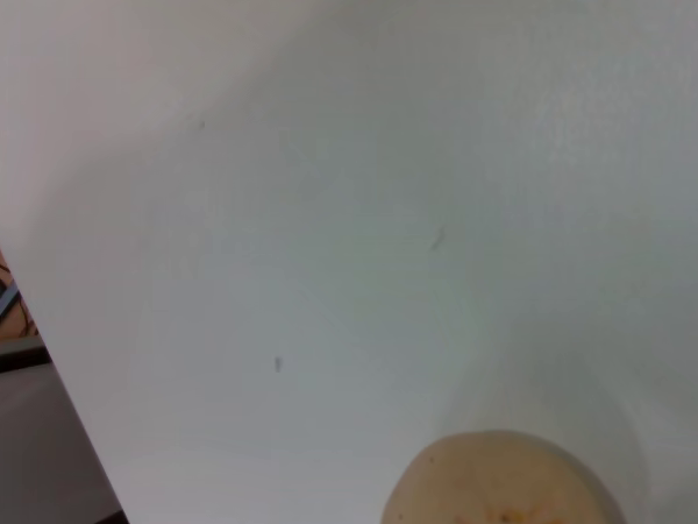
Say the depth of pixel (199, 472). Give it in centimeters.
Maybe 25.0 centimeters.
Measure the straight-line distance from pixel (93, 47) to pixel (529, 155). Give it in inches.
approx 6.5 inches
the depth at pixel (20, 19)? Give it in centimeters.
The camera is 27.6 centimeters from pixel (20, 19).
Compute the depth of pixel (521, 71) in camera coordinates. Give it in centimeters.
19.5 centimeters, roughly.
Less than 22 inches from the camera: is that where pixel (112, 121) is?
yes
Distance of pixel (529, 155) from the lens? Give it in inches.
Roughly 7.7 inches.
